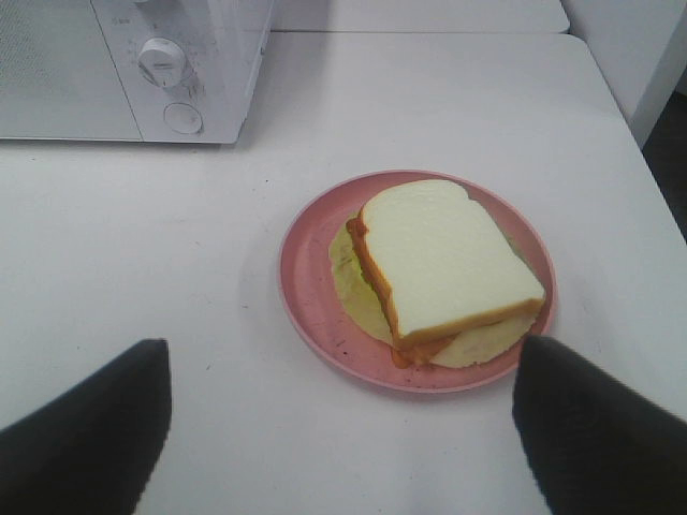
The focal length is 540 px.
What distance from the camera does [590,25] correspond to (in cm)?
66.0

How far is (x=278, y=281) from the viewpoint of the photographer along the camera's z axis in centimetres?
40.3

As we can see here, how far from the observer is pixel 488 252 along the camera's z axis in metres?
0.392

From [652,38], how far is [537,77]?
12.2 cm

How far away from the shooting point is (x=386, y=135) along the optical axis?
1.823ft

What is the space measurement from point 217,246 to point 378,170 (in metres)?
0.171

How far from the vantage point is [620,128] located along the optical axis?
56.2cm

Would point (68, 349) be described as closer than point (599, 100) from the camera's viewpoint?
Yes

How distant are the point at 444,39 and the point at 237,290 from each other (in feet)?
1.430

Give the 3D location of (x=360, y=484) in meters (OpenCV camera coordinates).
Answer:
(0.011, 0.154, 0.335)

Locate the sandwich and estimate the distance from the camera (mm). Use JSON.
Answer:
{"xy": [440, 263], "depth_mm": 383}

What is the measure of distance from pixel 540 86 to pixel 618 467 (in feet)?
1.956

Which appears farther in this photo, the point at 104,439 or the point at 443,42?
the point at 443,42

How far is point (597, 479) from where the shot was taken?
8.9 centimetres

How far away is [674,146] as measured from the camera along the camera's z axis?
166.4 cm

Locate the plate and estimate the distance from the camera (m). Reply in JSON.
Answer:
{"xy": [312, 291], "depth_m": 0.425}

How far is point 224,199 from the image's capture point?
49.9cm

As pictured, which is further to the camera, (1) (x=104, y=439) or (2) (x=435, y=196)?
(2) (x=435, y=196)

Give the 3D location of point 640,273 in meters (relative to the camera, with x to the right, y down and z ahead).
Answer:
(0.241, 0.030, 0.439)
